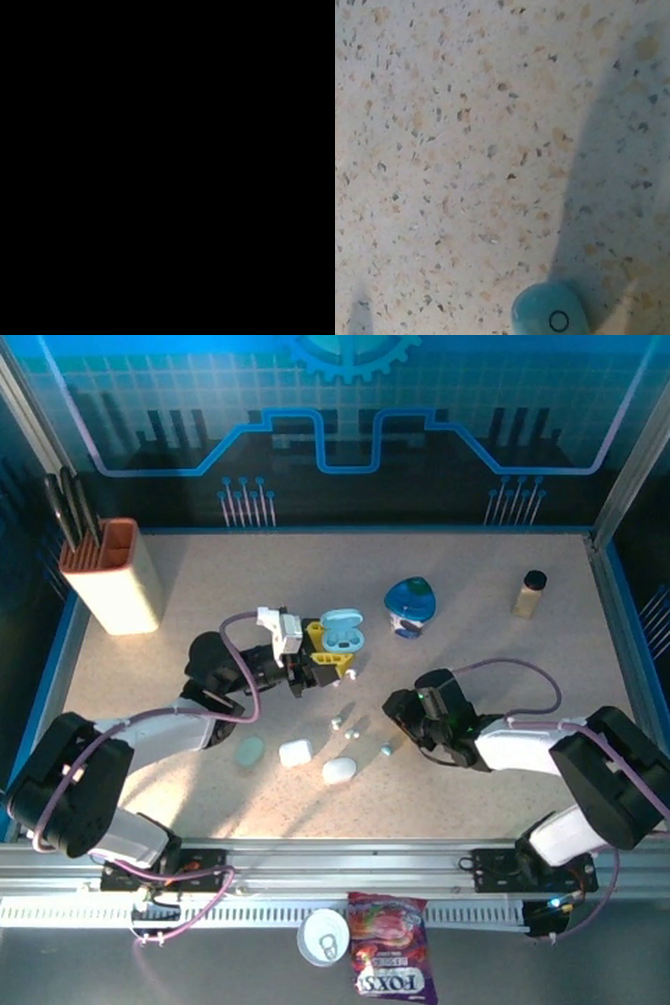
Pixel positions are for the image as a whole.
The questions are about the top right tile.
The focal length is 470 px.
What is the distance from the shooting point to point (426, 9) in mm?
123

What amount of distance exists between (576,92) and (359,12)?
8.2 cm

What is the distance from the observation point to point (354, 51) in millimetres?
147

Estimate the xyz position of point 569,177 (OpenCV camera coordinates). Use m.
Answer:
(0.014, 0.002, 0.097)

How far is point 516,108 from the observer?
105mm

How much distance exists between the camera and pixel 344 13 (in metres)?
0.148

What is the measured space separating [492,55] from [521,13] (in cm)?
1.1

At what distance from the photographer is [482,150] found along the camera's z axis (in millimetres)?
113

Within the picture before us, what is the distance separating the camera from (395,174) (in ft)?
0.453

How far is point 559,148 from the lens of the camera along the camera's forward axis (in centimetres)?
9.8

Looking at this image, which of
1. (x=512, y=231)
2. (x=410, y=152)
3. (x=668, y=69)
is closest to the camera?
(x=668, y=69)

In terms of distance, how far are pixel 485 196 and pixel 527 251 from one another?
0.017 m

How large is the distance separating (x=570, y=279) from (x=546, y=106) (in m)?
0.037

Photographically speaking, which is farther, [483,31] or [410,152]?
[410,152]

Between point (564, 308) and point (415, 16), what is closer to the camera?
point (564, 308)

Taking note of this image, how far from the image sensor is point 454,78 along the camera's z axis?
0.385 feet

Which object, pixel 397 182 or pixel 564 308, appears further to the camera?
pixel 397 182

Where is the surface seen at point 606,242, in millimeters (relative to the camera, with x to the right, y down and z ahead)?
(21, 15, 92)

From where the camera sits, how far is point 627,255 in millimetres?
89

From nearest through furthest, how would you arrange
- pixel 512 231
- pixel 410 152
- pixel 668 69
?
pixel 668 69 → pixel 512 231 → pixel 410 152

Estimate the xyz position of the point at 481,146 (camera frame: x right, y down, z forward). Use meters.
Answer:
(-0.005, -0.005, 0.113)

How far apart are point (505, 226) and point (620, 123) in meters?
0.038
